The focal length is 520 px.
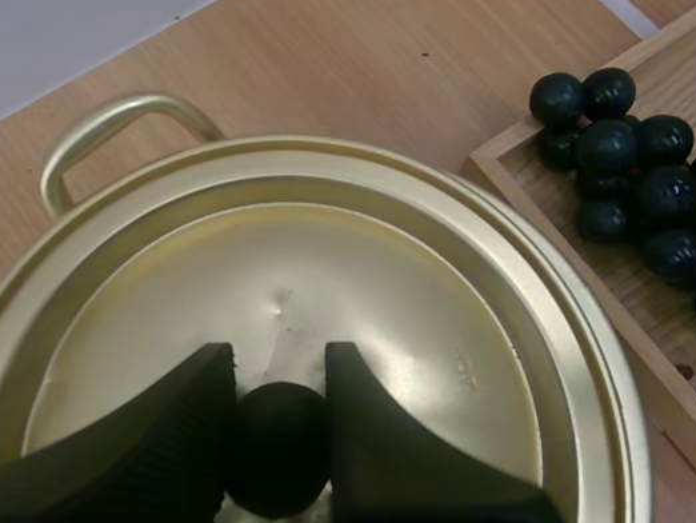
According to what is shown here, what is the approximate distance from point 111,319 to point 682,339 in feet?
0.676

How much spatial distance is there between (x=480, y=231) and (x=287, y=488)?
0.084 m

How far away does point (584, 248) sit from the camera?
0.214 meters

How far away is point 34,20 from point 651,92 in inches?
11.64

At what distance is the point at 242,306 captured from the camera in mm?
139

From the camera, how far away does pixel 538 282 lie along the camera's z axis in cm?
14.4

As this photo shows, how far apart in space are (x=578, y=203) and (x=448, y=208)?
0.323ft

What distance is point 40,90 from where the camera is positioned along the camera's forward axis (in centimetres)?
23.6

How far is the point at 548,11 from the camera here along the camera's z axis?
0.256 meters

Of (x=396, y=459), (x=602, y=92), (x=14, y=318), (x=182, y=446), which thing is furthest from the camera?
(x=602, y=92)

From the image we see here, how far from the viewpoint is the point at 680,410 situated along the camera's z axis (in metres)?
0.185

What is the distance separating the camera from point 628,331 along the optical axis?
189 millimetres

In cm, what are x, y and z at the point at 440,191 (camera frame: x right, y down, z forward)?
(2.6, -2.0, 14.9)

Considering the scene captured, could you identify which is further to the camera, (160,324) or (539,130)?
(539,130)

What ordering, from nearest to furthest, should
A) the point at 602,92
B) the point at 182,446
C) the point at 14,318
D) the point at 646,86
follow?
the point at 182,446 < the point at 14,318 < the point at 602,92 < the point at 646,86

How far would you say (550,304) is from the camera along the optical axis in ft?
0.469

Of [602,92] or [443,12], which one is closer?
[602,92]

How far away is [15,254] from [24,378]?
0.108m

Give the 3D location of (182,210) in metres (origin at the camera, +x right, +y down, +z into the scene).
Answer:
(-0.046, -0.014, 0.143)

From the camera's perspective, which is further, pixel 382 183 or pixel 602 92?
pixel 602 92

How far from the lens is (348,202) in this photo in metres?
0.148

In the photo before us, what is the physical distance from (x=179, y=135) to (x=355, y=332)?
0.471 ft

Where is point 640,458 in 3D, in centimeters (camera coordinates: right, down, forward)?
(7.4, 5.0, 13.3)
